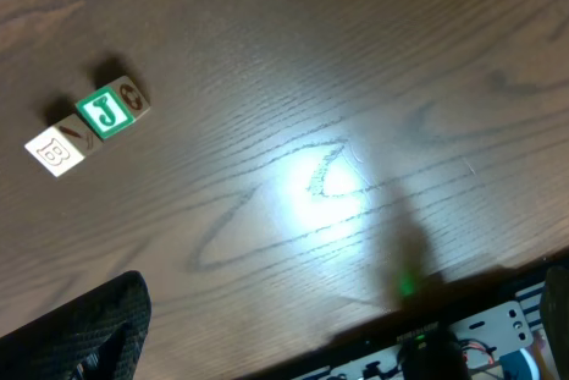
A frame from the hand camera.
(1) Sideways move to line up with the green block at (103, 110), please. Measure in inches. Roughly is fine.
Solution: left 6 in
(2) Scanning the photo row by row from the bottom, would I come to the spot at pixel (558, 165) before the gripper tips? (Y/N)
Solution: N
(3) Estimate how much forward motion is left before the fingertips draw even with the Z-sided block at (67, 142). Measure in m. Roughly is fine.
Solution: 0.19 m
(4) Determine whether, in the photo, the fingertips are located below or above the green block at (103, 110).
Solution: below
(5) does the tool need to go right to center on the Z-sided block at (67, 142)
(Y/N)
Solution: N
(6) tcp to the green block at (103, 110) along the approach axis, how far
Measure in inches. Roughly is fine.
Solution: 7 in
